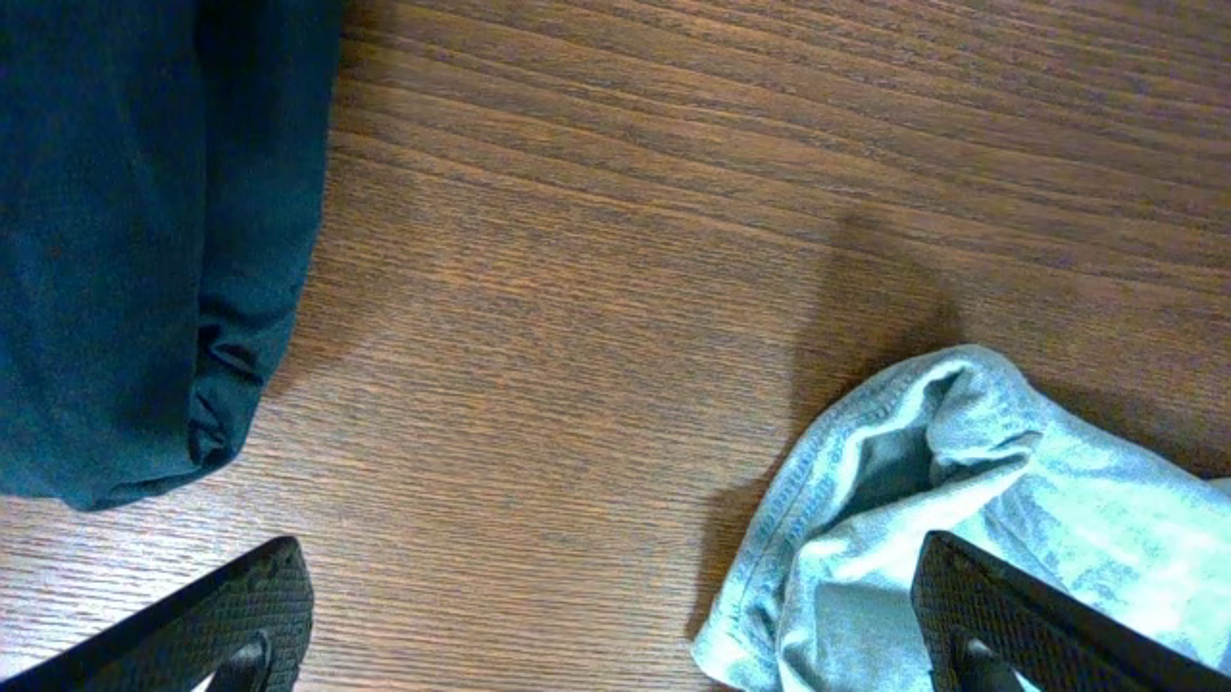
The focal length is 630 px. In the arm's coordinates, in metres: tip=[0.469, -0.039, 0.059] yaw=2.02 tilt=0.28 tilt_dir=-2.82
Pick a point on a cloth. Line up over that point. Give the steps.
Cloth: at (947, 450)
Going straight down, the gripper lands at: (606, 431)
Offset right in the image ≈ 0.080 m
Offset up in the image ≈ 0.002 m
Image right, in the arm's axes = (cos(yaw), sin(yaw)) = (cos(2.02), sin(2.02)) = (-0.434, 0.901)
Image up, in the arm's axes = (-sin(yaw), cos(yaw)) = (-0.901, -0.434)
Move = offset right · image right + offset up · image up = 0.080 · (-0.434, 0.901) + 0.002 · (-0.901, -0.434) = (-0.037, 0.071) m
Target = tip + move = (0.469, -0.039) + (-0.037, 0.071) = (0.432, 0.032) m
Length of the move = √((-0.037)² + 0.071²) = 0.080 m
Lined up already (within 0.02 m)? 0.080 ≥ 0.02, so no
